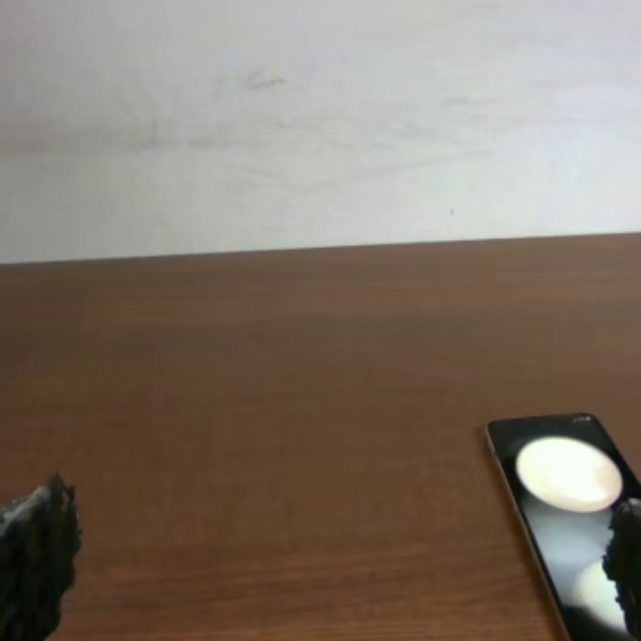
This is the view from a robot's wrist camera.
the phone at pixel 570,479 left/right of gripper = right
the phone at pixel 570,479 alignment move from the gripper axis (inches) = 5 right, then 6 down
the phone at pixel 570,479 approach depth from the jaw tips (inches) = 7
